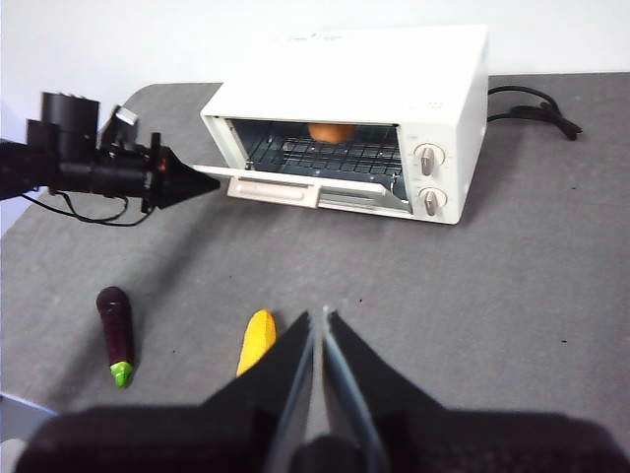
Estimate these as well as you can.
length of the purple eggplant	15.4 cm
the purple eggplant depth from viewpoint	63.9 cm
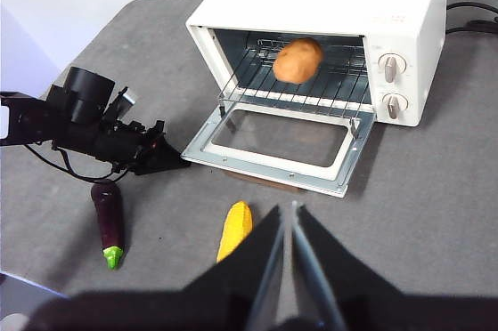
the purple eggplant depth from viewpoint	64.2 cm
